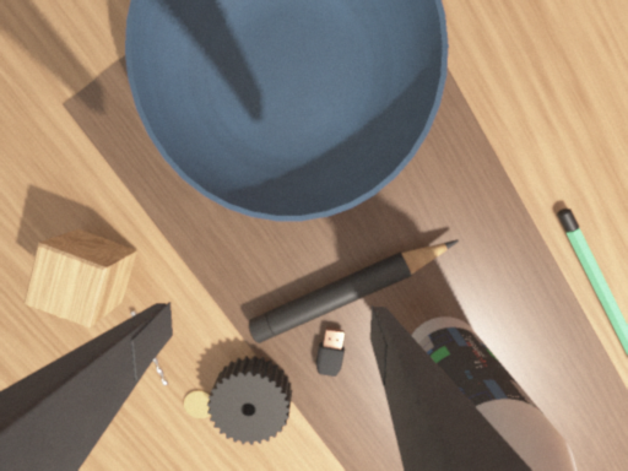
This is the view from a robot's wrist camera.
From the viewpoint of this photo, the plug at (330, 353) is 25 cm away.
The bowl at (287, 96) lies at roughly 22 cm from the camera.
Seen from the camera, the coin at (196, 404) lies further off than the marker at (342, 292) by about 4 cm.
